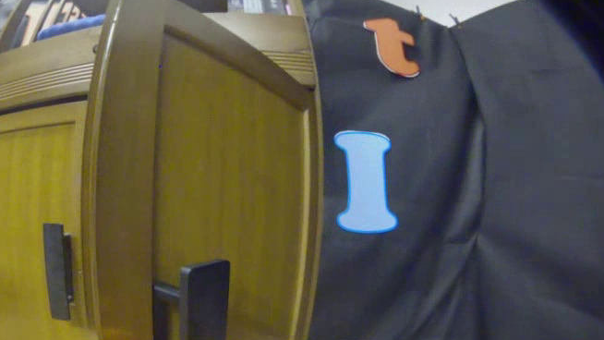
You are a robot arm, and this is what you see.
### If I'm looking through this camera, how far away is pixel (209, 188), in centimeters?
20.1 cm.

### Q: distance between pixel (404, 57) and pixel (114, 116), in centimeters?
106.4 cm.

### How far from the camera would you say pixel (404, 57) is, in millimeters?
971 mm.

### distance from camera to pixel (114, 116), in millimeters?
129 mm.

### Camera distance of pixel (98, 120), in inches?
4.8 in.

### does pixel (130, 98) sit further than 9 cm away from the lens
Yes.

